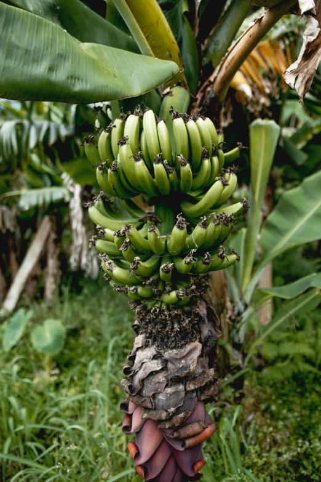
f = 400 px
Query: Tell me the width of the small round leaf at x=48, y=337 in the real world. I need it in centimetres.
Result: 19.1 cm
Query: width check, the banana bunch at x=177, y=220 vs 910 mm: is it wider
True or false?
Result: false
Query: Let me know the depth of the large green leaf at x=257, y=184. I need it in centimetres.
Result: 158.9 cm
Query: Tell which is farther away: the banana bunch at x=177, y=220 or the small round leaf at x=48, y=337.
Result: the small round leaf
